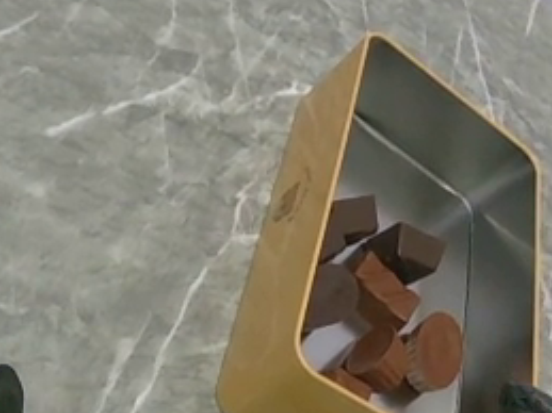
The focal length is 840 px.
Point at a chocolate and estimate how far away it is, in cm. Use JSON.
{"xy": [388, 303], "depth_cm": 35.6}
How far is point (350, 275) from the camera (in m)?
0.347
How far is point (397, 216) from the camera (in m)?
0.417
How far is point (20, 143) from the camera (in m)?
0.304
